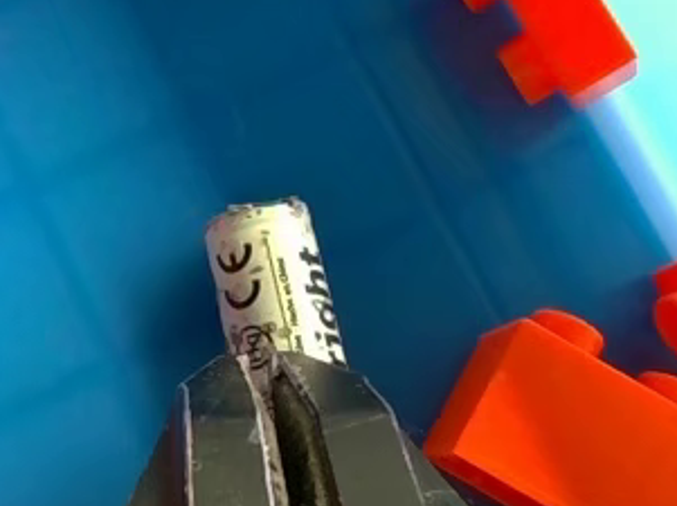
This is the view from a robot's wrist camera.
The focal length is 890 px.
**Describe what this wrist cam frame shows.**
Dark gripper jaws are at a small white cylinder with black printing and a CE mark, over a blue surface with red-orange toy bricks to the right.

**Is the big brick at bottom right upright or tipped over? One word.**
Upright

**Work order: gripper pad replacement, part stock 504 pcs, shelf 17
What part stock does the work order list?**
The work order lists a part stock of 504 pcs.

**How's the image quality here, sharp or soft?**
It's a bit soft and low-res, though the larger print is still readable.

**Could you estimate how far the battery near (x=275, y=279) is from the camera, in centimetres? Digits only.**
10.9

